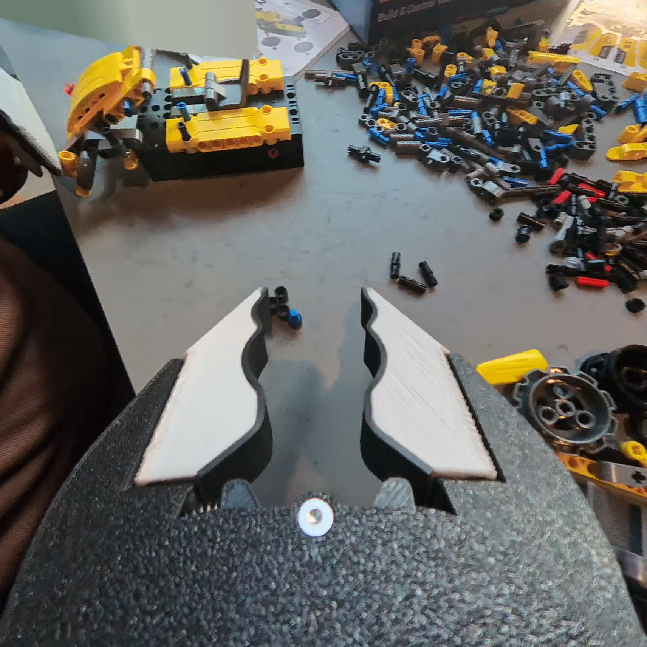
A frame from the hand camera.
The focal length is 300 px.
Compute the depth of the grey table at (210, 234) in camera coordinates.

about 19.2 cm

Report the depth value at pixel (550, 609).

about 4.3 cm

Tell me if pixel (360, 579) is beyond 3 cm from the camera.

yes

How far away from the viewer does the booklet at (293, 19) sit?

about 26.9 cm

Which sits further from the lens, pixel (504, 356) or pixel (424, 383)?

pixel (504, 356)

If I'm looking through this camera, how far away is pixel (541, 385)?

about 14.8 cm

